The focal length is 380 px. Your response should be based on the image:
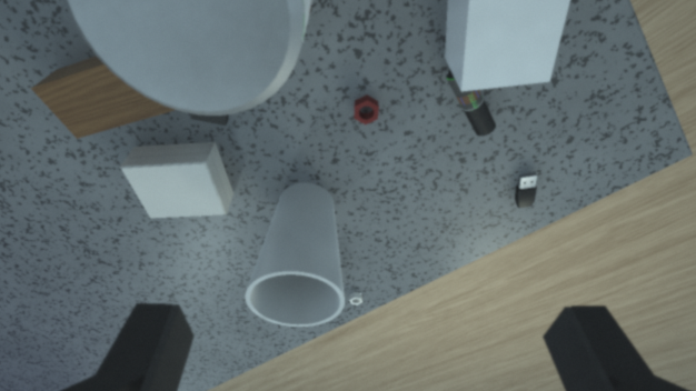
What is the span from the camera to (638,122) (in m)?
0.267

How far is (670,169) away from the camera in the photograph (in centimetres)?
146.7

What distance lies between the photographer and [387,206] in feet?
1.053

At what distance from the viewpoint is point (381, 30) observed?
22.5 cm

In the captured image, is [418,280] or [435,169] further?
[418,280]

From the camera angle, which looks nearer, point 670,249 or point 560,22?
point 560,22

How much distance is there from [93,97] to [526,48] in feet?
0.794

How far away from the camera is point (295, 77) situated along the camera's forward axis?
0.244m

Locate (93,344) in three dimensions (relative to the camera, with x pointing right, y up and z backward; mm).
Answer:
(-326, -192, -484)

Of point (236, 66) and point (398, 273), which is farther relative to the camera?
point (398, 273)

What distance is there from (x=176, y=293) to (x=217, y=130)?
225 millimetres

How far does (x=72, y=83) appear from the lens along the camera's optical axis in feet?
0.716

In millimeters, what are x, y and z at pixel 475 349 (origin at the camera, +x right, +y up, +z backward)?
(824, -997, -2452)

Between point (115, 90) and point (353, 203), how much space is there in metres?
0.185

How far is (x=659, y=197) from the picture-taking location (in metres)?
1.564

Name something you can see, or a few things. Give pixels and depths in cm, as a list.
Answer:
- plug [526, 190]: 29.9 cm
- battery [474, 108]: 24.3 cm
- block [503, 39]: 18.4 cm
- nut [369, 116]: 25.8 cm
- cup [300, 252]: 24.0 cm

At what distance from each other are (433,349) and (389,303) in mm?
623

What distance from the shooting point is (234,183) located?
0.997 ft
